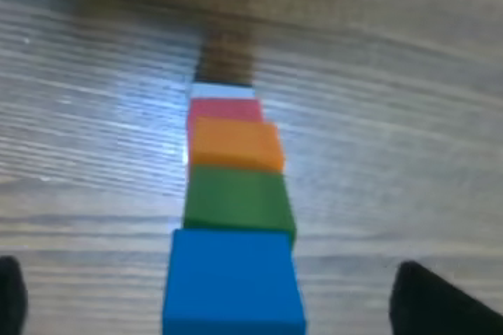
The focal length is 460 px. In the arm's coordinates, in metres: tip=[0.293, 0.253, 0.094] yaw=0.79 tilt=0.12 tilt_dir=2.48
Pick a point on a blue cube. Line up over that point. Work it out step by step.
Blue cube: pixel (233, 299)
Where the gripper would land: (206, 284)
Offset right in the image ≈ 0.005 m
Offset up in the image ≈ 0.006 m (measured parallel to the ground, though from here the point appears below the landing spot)
Image right, in the arm's axes = (cos(yaw), sin(yaw)) = (cos(0.79), sin(0.79)) = (0.704, 0.710)
Image up, in the arm's axes = (-sin(yaw), cos(yaw)) = (-0.710, 0.704)
Move = offset right × image right + offset up × image up = 0.005 × (0.704, 0.710) + 0.006 × (-0.710, 0.704) = (-0.001, 0.008) m
Target = tip + move = (0.293, 0.253) + (-0.001, 0.008) = (0.292, 0.261) m
Length of the move = √((-0.001)² + 0.008²) = 0.008 m
Already lined up (within 0.02 m)? 0.008 < 0.02, so yes
